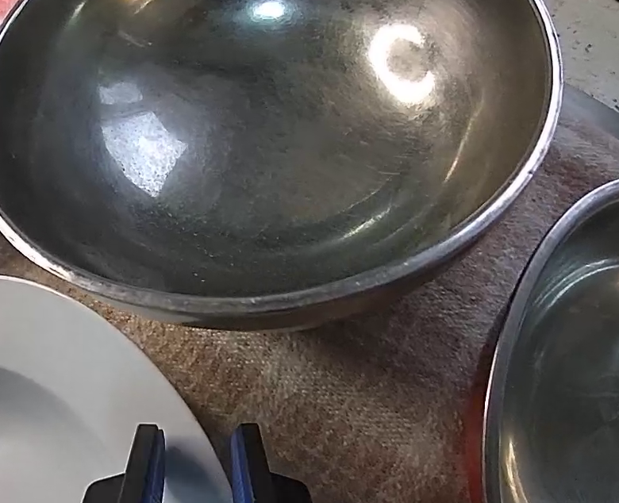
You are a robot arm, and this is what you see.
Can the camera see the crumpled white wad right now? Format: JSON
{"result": false}
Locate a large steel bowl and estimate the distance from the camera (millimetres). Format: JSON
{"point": [257, 94], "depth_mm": 136}
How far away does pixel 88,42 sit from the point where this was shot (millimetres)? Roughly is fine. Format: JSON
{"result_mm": 130}
